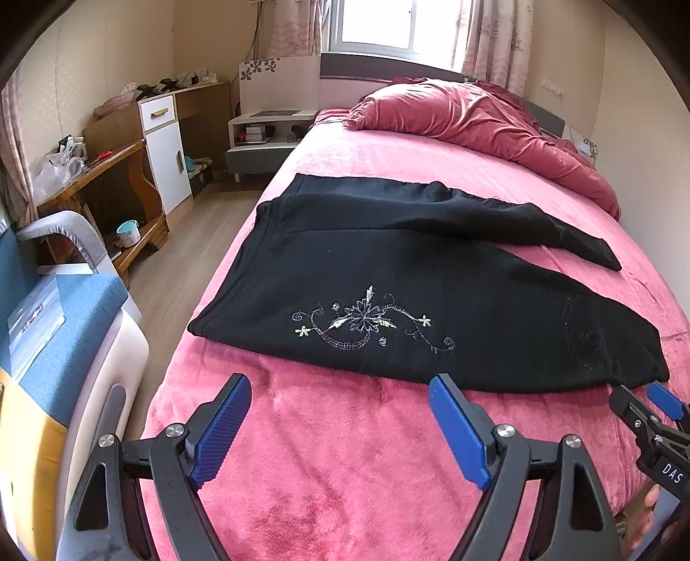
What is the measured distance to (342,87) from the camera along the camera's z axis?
4.267 ft

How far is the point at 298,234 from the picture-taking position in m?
0.341

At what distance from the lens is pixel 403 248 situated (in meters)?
0.316

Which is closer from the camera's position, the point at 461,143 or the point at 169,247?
the point at 461,143

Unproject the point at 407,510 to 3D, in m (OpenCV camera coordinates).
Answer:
(0.052, 0.159, 0.151)

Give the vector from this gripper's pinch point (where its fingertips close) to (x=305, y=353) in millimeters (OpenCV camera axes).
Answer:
(-30, 11, 98)

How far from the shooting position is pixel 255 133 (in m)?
1.397

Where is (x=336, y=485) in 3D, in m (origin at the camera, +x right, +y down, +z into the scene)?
(-0.002, 0.139, 0.165)

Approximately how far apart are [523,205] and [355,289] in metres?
0.404

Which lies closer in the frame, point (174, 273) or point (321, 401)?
point (321, 401)

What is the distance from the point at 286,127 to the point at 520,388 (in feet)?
6.123

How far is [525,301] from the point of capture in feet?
0.924

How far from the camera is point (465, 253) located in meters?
0.326

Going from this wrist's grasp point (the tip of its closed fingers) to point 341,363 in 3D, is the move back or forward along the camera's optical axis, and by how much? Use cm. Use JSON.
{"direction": "forward", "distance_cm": 9.5}

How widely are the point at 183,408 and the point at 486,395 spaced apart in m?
0.287

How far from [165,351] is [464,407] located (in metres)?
0.922

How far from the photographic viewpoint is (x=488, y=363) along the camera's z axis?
228 millimetres

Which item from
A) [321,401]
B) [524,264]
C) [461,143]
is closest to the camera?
[321,401]

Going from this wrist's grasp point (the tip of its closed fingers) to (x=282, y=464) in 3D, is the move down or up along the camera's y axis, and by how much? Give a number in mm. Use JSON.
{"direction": "down", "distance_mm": 91}

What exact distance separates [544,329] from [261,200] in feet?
1.687

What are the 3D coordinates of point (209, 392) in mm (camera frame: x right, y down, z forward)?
(-119, 83, 212)

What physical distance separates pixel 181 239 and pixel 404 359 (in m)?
1.328

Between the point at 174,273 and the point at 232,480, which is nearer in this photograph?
the point at 232,480

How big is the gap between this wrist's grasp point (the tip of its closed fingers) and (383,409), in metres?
0.106

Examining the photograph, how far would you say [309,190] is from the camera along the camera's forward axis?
17.25 inches

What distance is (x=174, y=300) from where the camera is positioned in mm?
894

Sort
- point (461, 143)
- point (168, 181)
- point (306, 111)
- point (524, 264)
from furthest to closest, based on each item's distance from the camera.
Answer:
point (306, 111) → point (168, 181) → point (461, 143) → point (524, 264)
